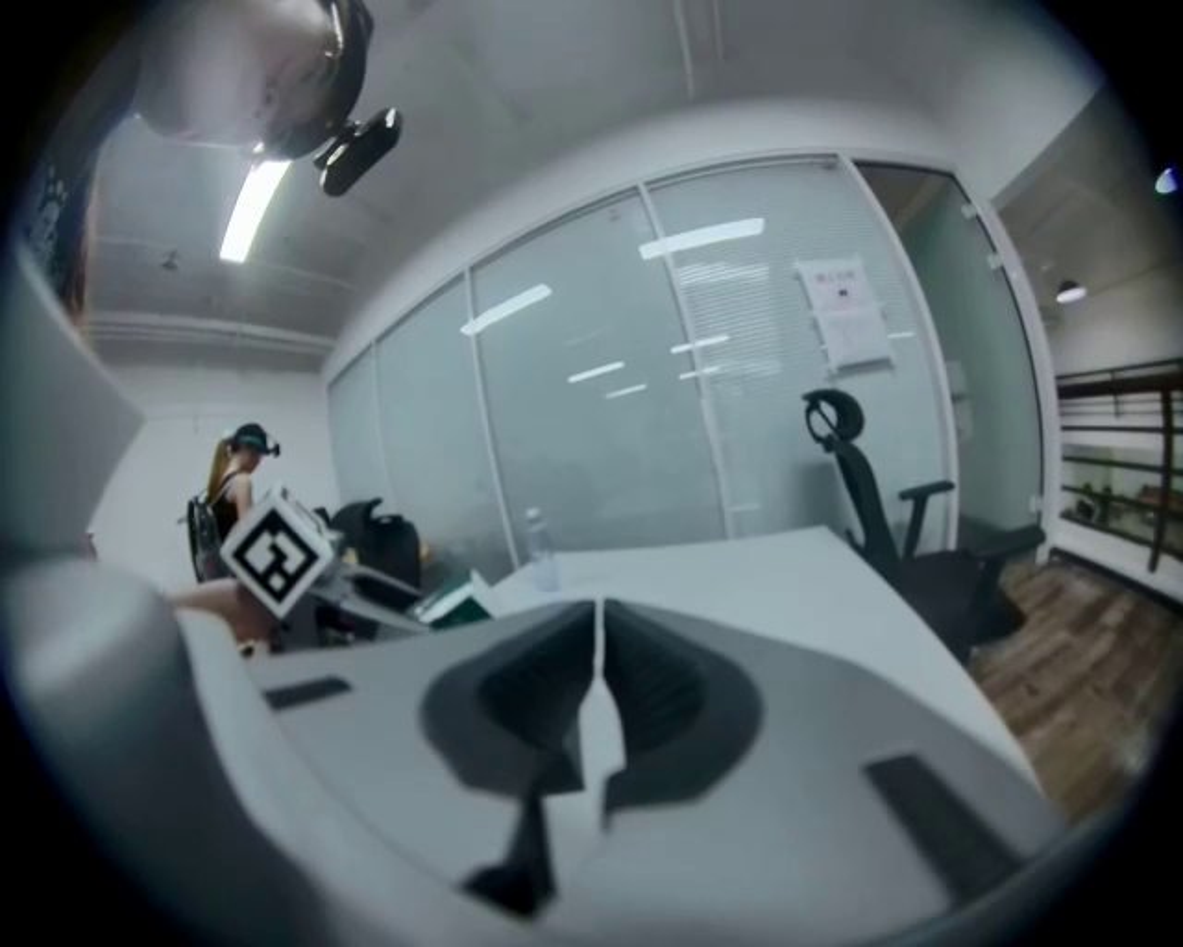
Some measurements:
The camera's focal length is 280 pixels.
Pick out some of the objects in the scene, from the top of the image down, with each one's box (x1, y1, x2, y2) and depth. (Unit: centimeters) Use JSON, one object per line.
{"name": "ceiling light", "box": [640, 218, 765, 259], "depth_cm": 89.3}
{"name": "ceiling light", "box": [460, 285, 553, 335], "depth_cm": 125.6}
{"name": "black office chair", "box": [329, 498, 421, 588], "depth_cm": 74.5}
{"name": "clear plastic bottle", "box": [527, 507, 560, 594], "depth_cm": 72.0}

